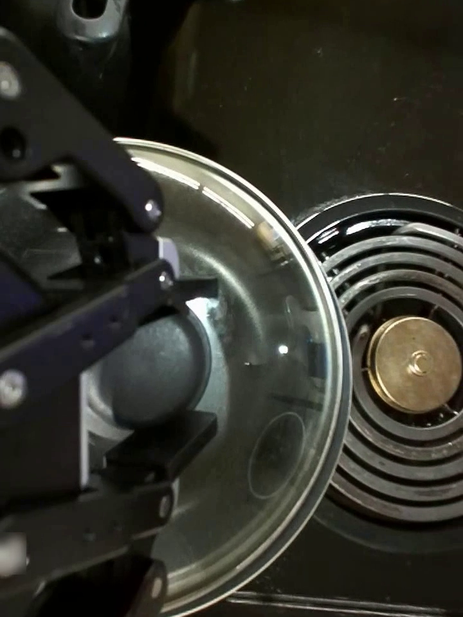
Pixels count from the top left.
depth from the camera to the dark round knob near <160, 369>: 16 centimetres
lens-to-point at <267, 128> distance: 33 centimetres
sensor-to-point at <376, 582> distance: 30 centimetres
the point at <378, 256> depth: 32 centimetres
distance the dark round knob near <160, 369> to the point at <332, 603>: 22 centimetres
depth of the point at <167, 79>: 32 centimetres
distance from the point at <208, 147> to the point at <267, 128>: 5 centimetres
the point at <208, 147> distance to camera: 32 centimetres
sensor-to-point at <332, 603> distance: 29 centimetres
